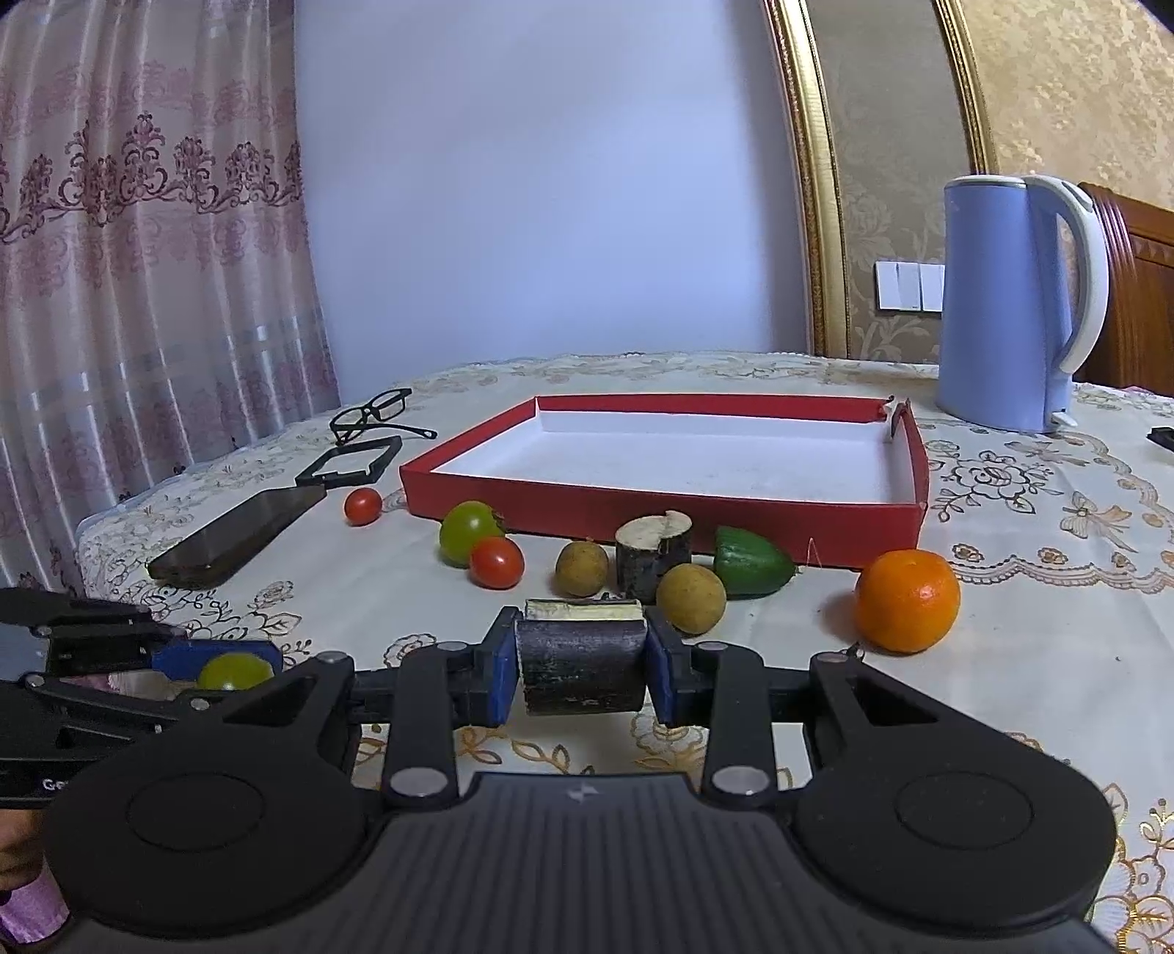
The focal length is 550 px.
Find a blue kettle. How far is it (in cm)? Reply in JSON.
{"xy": [1015, 301], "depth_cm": 33.9}
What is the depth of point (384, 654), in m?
0.23
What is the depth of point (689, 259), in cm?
102.7
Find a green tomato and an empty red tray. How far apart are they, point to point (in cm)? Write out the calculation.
Green tomato: at (467, 529), depth ≈ 28.2 cm
Empty red tray: at (660, 505), depth ≈ 26.5 cm
Difference across the image ≈ 9.9 cm
Depth difference = 28.2 − 26.5 = 1.7 cm
Total distance = √(difference across the image² + depth difference²) = √(9.9² + 1.7²) = 10.0 cm
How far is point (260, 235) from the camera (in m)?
1.15
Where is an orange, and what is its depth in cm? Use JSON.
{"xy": [908, 601], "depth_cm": 17.0}
